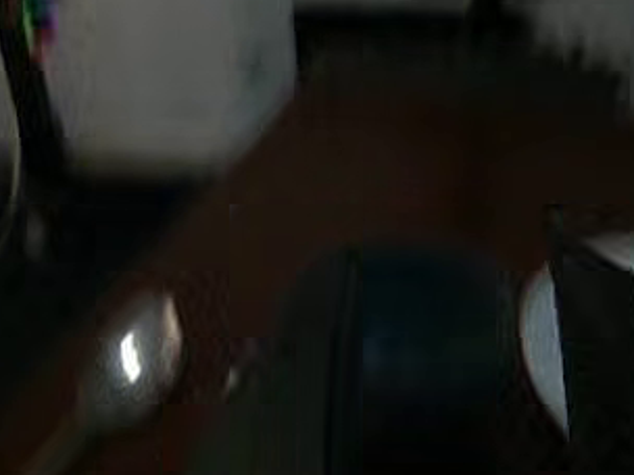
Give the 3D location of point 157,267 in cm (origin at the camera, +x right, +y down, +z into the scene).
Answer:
(-9.4, 1.7, 51.8)

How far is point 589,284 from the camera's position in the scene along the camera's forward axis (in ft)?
0.306

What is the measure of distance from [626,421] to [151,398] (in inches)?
14.52

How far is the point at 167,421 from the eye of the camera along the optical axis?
41.4cm

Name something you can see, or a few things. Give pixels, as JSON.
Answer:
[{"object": "cup", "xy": [424, 315]}]

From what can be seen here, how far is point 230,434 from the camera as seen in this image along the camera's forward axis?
76 millimetres

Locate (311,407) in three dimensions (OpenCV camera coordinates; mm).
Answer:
(0, 15, 76)

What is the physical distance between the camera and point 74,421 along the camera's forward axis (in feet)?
1.357

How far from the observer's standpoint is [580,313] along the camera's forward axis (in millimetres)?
93

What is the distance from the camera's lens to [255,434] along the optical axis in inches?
2.91

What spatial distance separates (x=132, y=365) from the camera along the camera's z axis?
1.418 ft

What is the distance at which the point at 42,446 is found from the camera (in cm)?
40.5
